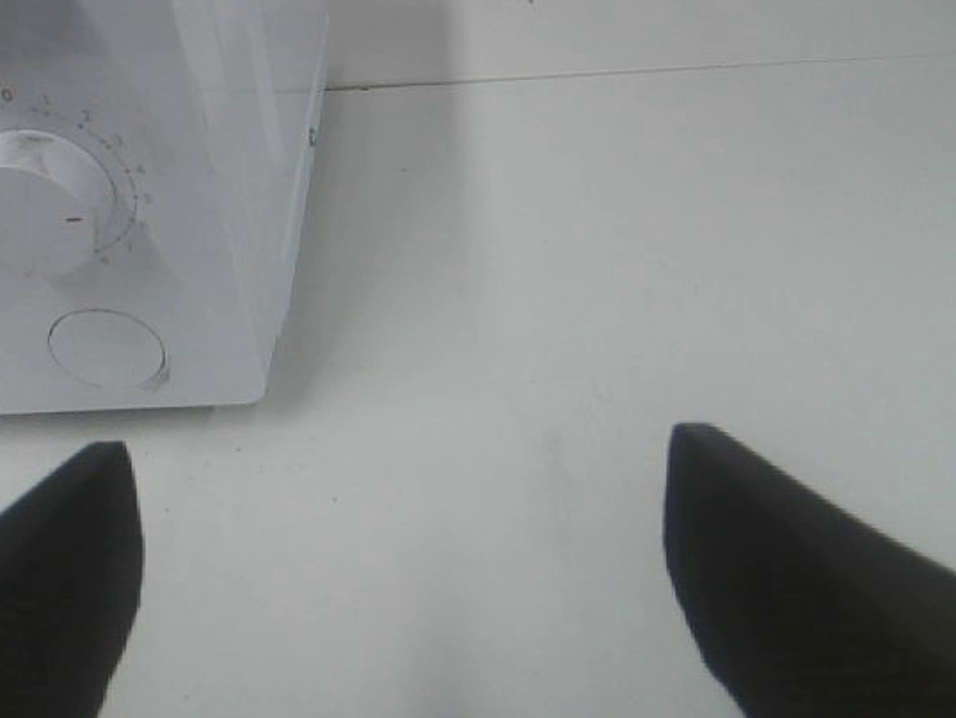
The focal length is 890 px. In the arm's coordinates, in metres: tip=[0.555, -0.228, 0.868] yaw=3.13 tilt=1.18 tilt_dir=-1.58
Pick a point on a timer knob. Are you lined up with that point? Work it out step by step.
Timer knob: pixel (34, 208)
Spot straight below the gripper: below the picture
Gap right in the picture ≈ -0.088 m
Gap up in the picture ≈ 0.110 m
Picture right, in the arm's axes = (cos(yaw), sin(yaw)) = (cos(3.13), sin(3.13)) = (-1.000, 0.012)
Picture up, in the arm's axes = (-sin(yaw), cos(yaw)) = (-0.012, -1.000)
Move = gap right × picture right + gap up × picture up = -0.088 × (-1.000, 0.012) + 0.110 × (-0.012, -1.000) = (0.087, -0.111) m
Target = tip + move = (0.555, -0.228) + (0.087, -0.111) = (0.642, -0.339) m
Length of the move = √(0.087² + (-0.111)²) = 0.141 m
Lined up (within 0.02 m)? 0.141 ≥ 0.02, so no
